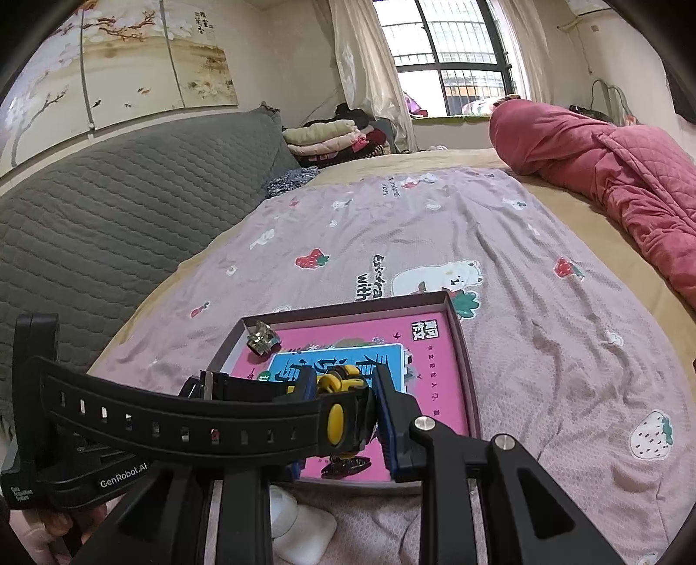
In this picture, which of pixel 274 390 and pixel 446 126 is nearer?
pixel 274 390

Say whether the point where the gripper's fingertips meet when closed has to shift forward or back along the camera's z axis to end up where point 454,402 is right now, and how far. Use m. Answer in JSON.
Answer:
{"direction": "forward", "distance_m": 0.090}

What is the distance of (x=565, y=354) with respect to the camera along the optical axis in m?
0.21

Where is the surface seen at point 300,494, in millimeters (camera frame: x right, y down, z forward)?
(-40, 170, 192)

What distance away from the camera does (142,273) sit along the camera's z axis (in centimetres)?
63.6

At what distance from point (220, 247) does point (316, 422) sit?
0.80 meters

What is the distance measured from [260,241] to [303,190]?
472 mm

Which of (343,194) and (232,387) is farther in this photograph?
(343,194)

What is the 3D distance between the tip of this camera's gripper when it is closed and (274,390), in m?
0.04

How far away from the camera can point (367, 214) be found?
2.141 ft

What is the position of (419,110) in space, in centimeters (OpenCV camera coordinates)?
(89.1, -233.8, 250.8)

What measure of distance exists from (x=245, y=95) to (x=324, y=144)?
769mm

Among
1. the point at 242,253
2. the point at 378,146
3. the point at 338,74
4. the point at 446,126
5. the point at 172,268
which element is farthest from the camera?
the point at 446,126

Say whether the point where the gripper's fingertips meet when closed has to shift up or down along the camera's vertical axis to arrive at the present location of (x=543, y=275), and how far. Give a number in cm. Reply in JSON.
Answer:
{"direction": "up", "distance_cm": 8.0}

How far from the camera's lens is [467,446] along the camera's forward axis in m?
0.07

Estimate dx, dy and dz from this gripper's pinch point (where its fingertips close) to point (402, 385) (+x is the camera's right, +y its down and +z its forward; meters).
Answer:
(0.056, 0.046, 0.127)

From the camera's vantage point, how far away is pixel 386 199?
719 mm

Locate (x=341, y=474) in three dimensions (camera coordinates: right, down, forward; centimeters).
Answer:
(-0.3, 14.3, 19.1)

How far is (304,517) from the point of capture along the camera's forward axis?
172 millimetres

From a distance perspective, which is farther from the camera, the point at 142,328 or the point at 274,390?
the point at 142,328

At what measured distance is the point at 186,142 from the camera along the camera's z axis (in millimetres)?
818

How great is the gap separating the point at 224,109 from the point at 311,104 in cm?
115.9

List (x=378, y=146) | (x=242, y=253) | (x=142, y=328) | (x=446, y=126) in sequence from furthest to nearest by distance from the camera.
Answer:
(x=446, y=126), (x=378, y=146), (x=242, y=253), (x=142, y=328)

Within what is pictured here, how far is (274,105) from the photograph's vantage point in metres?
1.75

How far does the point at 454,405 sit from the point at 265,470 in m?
0.20

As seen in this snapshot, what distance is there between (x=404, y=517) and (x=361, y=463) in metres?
0.06

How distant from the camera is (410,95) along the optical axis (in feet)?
8.07
